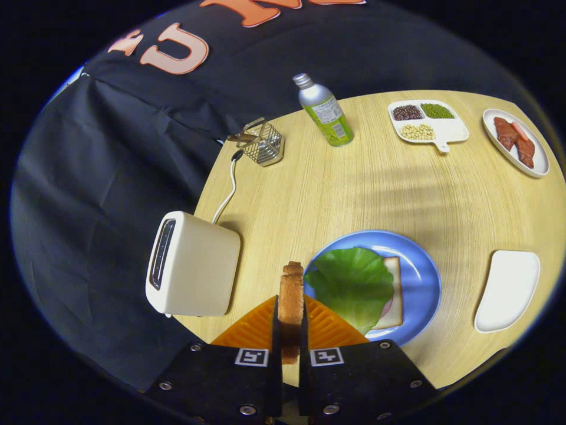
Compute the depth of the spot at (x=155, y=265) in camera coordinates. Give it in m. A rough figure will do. approximately 0.33 m
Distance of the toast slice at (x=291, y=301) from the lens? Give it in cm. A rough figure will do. approximately 11 cm
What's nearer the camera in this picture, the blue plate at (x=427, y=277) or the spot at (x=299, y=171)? the blue plate at (x=427, y=277)
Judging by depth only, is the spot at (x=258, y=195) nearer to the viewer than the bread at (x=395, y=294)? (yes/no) no
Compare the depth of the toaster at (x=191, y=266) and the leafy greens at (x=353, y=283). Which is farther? the toaster
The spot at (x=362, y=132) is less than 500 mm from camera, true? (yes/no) yes
